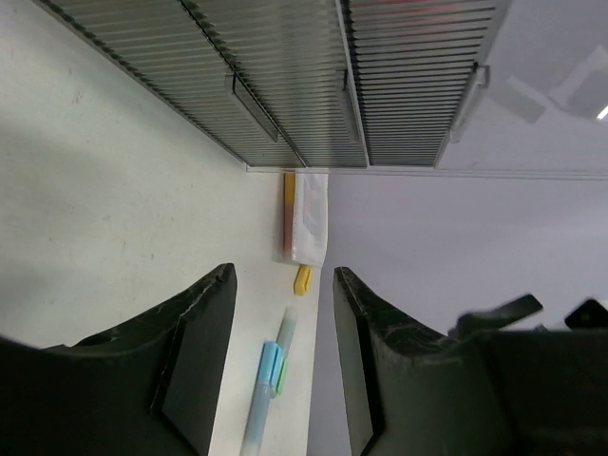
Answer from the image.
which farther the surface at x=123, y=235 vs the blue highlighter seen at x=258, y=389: the blue highlighter seen at x=258, y=389
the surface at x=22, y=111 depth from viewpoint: 131 millimeters
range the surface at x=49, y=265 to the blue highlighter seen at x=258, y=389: 288 millimeters
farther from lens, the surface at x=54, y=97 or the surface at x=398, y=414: the surface at x=54, y=97
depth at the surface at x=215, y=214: 282 millimeters
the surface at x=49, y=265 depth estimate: 144 millimeters
